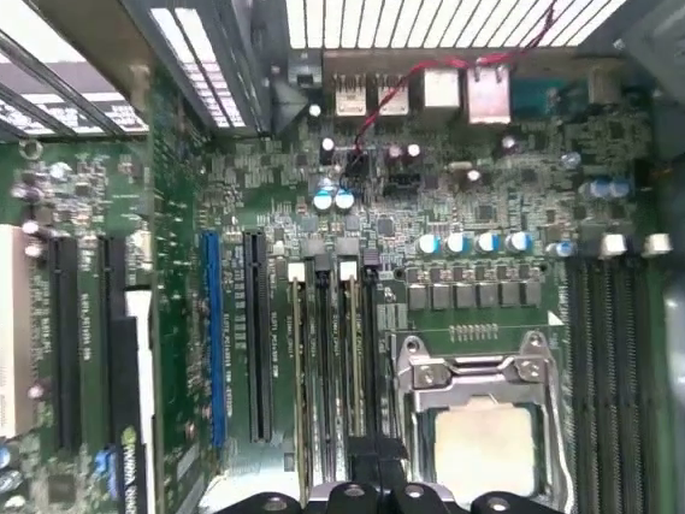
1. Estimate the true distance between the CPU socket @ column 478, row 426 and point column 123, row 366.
around 14.6 cm
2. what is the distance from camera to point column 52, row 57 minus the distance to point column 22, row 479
around -5.7 cm
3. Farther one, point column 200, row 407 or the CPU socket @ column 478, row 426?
the CPU socket @ column 478, row 426
